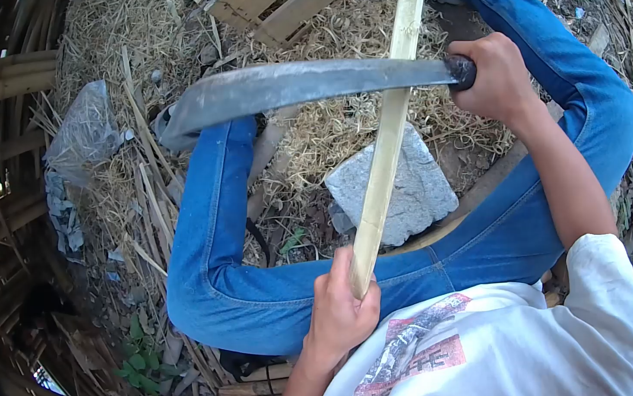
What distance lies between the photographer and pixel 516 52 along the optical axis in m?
0.186

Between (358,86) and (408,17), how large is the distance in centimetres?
10.9

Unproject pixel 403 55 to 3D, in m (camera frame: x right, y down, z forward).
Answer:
(0.081, -0.139, 0.220)

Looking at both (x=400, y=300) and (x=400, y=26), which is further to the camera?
(x=400, y=300)

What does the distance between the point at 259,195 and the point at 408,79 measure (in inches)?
17.84

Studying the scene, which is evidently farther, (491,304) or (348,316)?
(491,304)

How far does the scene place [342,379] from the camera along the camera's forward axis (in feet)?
0.891

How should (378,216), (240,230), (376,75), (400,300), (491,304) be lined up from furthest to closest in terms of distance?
1. (240,230)
2. (400,300)
3. (491,304)
4. (378,216)
5. (376,75)

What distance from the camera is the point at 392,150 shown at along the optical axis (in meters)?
0.240

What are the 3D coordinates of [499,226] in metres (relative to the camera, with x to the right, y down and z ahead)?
(0.260, 0.045, 0.315)

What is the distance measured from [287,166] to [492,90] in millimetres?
422

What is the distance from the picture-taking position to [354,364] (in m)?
0.285

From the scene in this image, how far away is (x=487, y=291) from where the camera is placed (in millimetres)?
292

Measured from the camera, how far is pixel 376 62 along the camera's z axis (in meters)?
0.204

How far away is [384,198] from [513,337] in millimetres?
186

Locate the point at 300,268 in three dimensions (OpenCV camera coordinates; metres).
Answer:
(-0.026, 0.109, 0.402)

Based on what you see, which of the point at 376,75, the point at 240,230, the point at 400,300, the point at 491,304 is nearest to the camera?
the point at 376,75

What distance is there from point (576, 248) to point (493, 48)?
0.238 metres

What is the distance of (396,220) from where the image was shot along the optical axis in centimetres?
48.5

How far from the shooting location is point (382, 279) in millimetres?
378

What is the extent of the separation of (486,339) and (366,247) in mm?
157

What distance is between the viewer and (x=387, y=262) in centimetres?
41.0

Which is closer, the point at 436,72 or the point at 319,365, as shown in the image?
the point at 436,72
